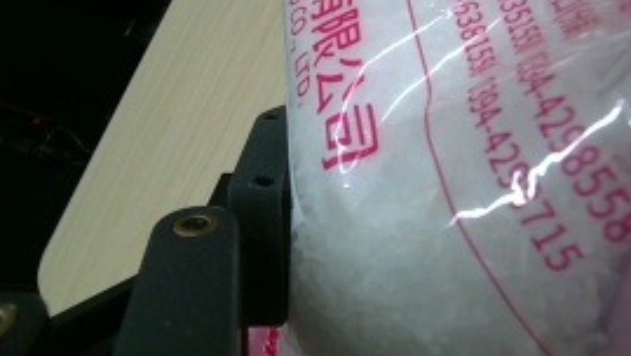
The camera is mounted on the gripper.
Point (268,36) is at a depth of 349 mm.
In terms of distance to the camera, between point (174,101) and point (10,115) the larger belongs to point (10,115).
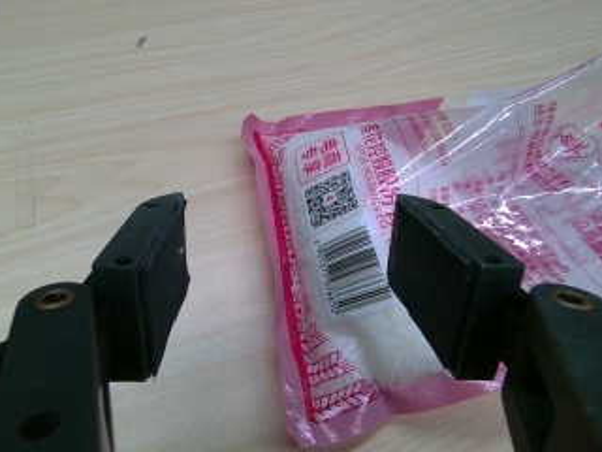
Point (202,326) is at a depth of 167 mm.
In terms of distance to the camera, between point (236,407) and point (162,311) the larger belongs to point (236,407).
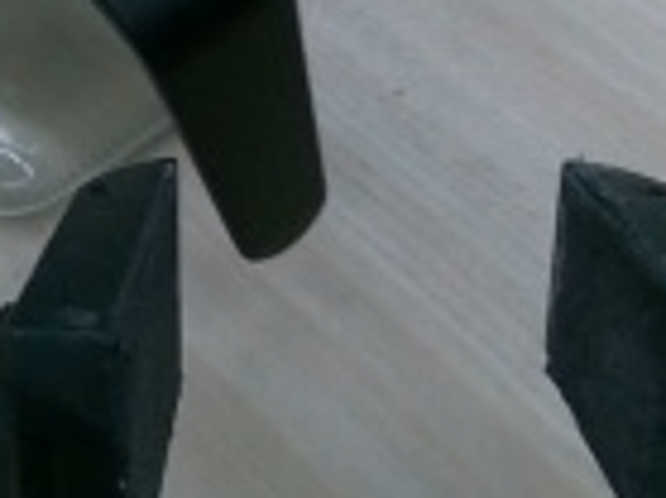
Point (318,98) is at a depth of 179 mm.
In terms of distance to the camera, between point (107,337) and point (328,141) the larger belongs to point (328,141).
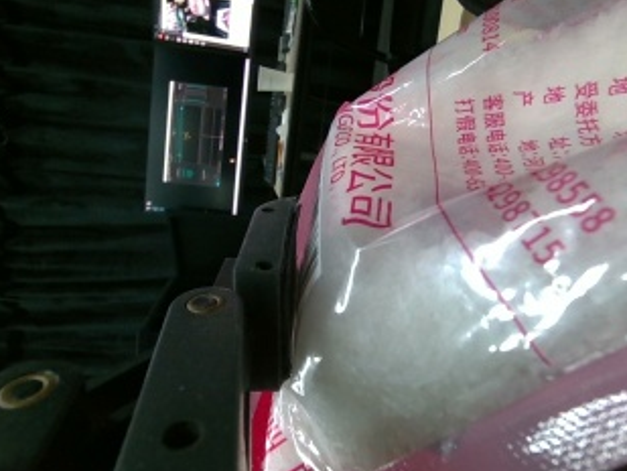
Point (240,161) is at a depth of 1768 mm.
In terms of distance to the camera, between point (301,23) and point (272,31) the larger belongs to point (272,31).
